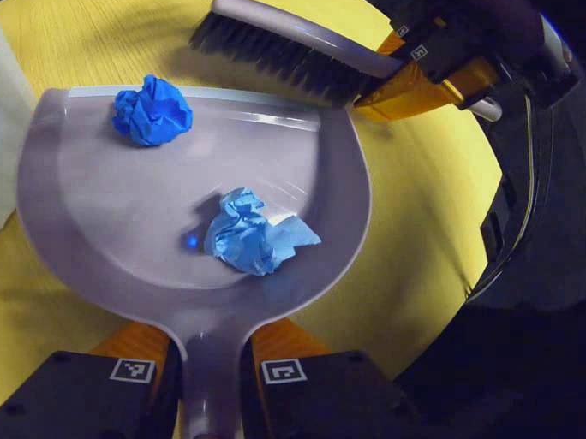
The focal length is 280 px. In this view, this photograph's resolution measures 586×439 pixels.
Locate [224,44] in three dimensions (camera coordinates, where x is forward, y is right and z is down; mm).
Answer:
(136, -34, -125)

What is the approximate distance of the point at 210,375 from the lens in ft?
0.309

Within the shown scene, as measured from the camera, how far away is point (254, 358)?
0.087m

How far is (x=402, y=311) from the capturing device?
0.230 metres

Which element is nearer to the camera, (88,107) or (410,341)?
(88,107)

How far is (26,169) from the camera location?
0.087m

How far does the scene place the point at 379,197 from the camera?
0.229 metres

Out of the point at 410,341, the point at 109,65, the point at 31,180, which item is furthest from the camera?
the point at 410,341

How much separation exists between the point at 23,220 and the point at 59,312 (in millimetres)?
74

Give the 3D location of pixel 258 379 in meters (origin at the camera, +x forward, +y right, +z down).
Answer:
(0.074, -0.006, 0.058)

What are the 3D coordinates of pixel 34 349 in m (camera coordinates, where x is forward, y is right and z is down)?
(0.095, -0.150, 0.102)

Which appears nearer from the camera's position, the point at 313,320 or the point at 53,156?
the point at 53,156

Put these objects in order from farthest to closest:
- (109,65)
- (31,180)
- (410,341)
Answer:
1. (410,341)
2. (109,65)
3. (31,180)

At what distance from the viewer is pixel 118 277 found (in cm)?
11.7

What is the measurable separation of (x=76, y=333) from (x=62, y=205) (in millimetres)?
90

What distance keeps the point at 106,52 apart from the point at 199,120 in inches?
4.53

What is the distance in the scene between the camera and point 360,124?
23.3 centimetres

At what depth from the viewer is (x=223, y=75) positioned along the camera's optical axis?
0.589 feet

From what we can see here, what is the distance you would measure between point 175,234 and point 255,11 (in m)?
0.148

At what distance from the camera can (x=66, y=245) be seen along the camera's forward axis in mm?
100

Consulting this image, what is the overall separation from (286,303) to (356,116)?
19.4cm

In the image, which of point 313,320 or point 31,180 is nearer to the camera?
point 31,180

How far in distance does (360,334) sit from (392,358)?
6.6 cm
